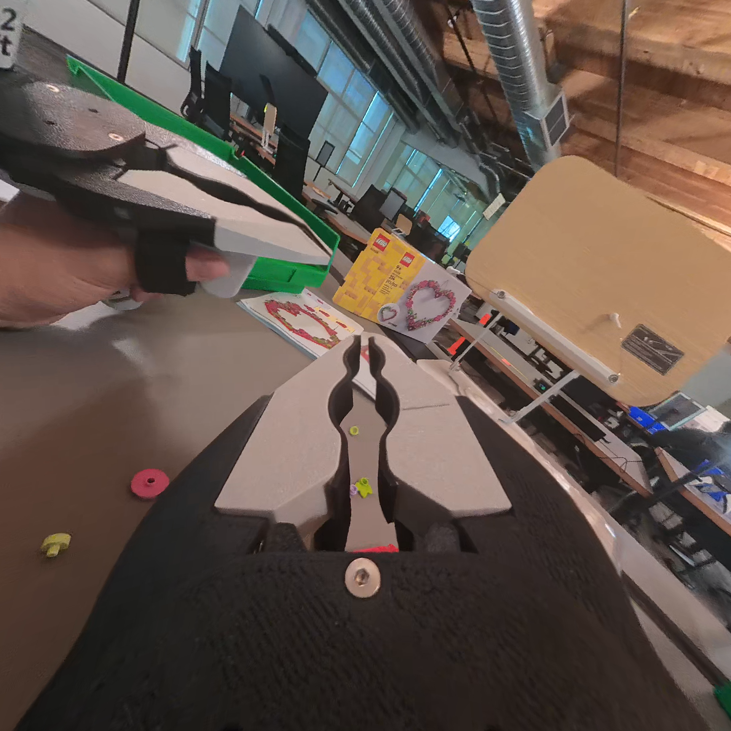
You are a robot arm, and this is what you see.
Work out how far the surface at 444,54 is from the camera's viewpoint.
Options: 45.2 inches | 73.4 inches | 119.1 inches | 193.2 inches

193.2 inches

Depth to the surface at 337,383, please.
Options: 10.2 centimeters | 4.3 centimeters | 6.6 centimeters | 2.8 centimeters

10.2 centimeters

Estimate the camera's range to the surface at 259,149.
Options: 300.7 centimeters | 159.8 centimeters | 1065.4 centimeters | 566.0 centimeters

300.7 centimeters

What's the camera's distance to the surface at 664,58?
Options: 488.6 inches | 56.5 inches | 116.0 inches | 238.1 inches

116.0 inches

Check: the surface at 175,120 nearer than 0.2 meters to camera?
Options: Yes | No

No

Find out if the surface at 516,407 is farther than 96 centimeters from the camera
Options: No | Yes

Yes

